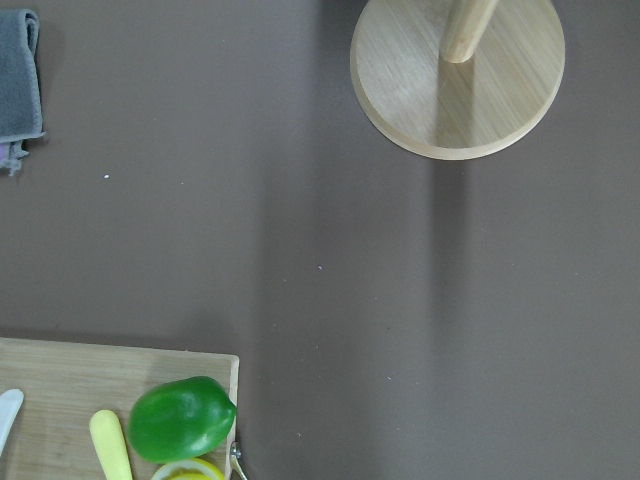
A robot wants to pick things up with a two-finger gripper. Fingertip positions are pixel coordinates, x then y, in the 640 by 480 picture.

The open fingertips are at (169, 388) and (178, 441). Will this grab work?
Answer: No

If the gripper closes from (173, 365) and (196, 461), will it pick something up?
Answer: Yes

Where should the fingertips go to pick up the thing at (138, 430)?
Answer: [[180, 360], [199, 464]]

